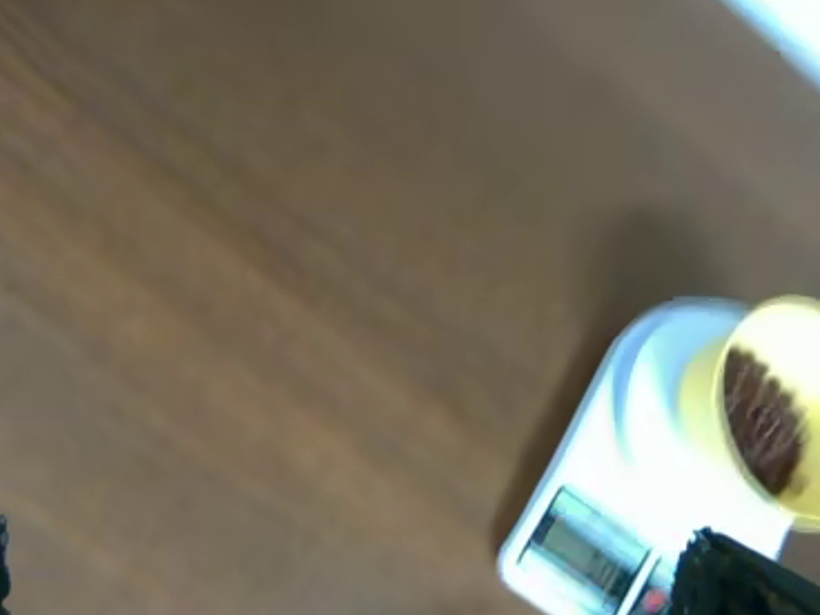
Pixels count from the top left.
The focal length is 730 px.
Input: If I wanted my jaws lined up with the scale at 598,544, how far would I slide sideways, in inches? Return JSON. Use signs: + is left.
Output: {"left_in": -5.4}
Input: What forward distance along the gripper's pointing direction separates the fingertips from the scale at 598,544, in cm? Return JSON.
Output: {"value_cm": 23.4}
